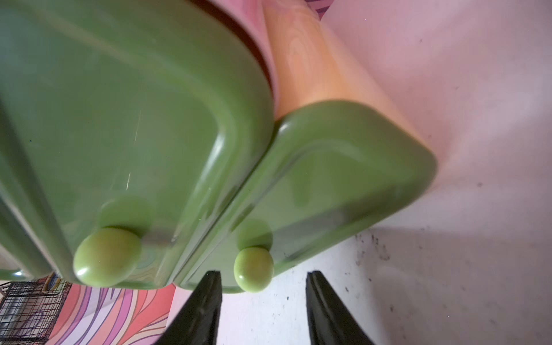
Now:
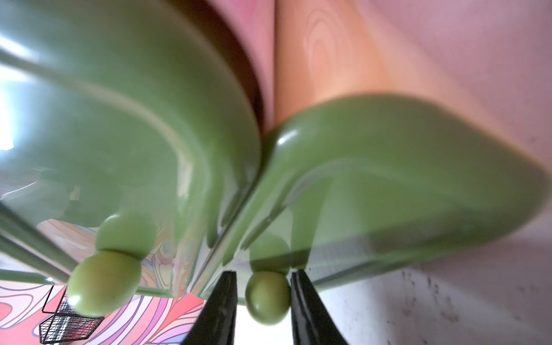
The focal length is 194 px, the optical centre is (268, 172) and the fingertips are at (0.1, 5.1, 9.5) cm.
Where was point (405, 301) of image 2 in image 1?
[357, 255]
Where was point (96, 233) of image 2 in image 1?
[100, 211]
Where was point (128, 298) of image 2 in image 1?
[130, 270]
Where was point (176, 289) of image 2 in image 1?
[160, 277]
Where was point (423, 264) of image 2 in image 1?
[369, 226]
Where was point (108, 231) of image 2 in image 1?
[114, 208]
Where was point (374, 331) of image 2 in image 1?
[335, 283]
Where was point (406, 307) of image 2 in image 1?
[357, 259]
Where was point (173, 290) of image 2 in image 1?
[156, 280]
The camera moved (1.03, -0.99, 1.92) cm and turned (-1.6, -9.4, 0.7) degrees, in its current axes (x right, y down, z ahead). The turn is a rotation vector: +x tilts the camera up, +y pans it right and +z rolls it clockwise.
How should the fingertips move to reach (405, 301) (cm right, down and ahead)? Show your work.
Match in image 1: (357, 255)
Lens distortion: small
Corrected for the turn = (357, 255) rotated by (1.6, 9.4, -0.7) degrees = (399, 255)
Disparity in y = 255 - 301 = -46 px
Pixels from centre = 255 - 172 = 83 px
Depth = (focal length * move down - pixels from centre * move ahead) / disparity = (194 * (-0.99) - 83 * 1.92) / (-46) = (-192.06 - 159.36) / (-46) = -351.42 / (-46) = 7.6 cm
Right of the camera: about 5.4 cm
Down from the camera: about 4.8 cm
Offset = (right, down, depth) - fingertips = (5.4, 4.8, 7.6) - (0.1, 5.1, 9.5) = (5.3, -0.3, -1.9) cm
Between the fingers? no
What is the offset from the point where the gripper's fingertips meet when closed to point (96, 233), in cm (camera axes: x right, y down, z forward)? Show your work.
Match in image 1: (100, 211)
Lens distortion: small
Corrected for the turn = (100, 211) rotated by (1.6, 9.4, -0.7) degrees = (150, 203)
Disparity in x = 150 - 96 = 54 px
Pixels from centre = 150 - 268 = -118 px
Depth = (focal length * move right - pixels from centre * move ahead) / disparity = (194 * 1.03 - (-118) * 1.92) / 54 = (199.82 - (-226.56)) / 54 = 426.38 / 54 = 7.9 cm
Right of the camera: about -7.1 cm
Down from the camera: about 2.3 cm
Offset = (right, down, depth) - fingertips = (-7.1, 2.3, 7.9) - (0.1, 5.1, 9.5) = (-7.2, -2.8, -1.6) cm
Between the fingers? no
